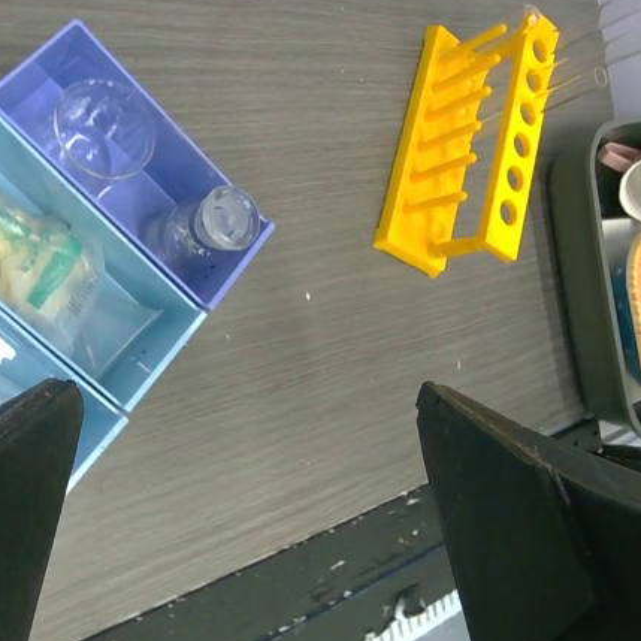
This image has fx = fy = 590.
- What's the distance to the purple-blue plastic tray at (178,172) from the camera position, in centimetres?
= 38.5
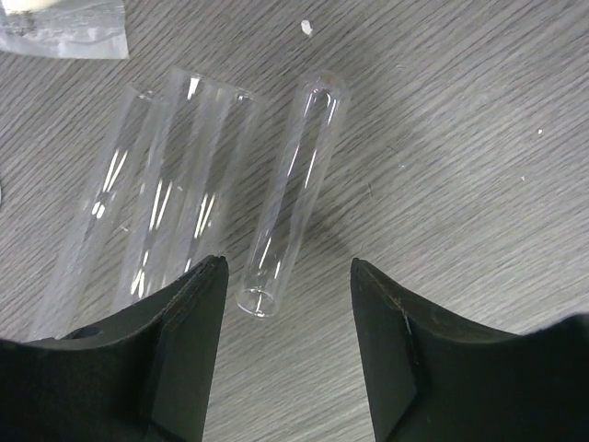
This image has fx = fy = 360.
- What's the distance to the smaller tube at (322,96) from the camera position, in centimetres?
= 13.9
